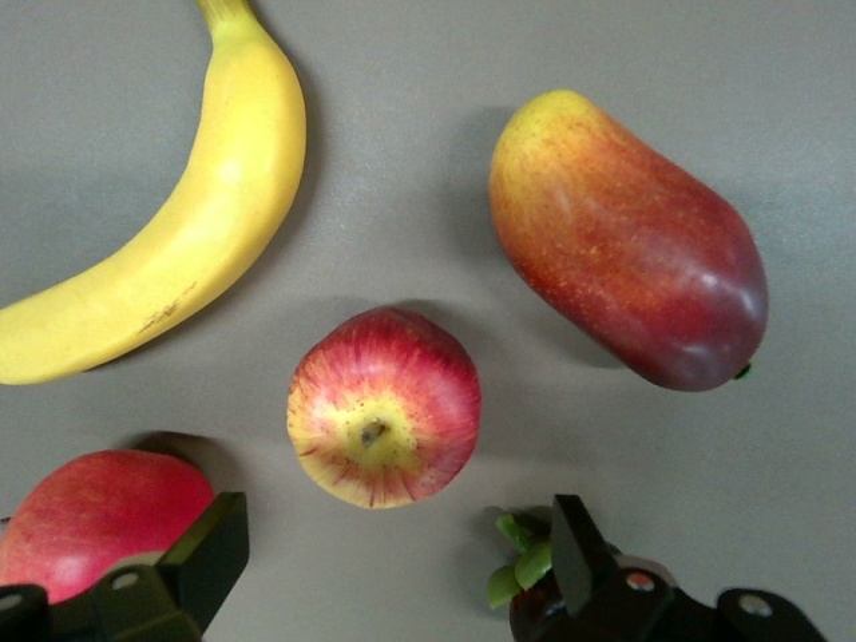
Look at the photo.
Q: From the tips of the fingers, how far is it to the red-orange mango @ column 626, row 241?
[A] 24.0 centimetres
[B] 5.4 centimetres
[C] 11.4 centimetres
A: [C] 11.4 centimetres
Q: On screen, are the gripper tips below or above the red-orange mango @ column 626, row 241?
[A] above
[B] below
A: [B] below
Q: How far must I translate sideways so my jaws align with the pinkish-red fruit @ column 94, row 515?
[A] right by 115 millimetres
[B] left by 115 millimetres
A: [B] left by 115 millimetres
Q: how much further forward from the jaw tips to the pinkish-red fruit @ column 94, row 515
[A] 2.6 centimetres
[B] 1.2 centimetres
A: [A] 2.6 centimetres
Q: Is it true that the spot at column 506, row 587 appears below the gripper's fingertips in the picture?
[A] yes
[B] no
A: [A] yes
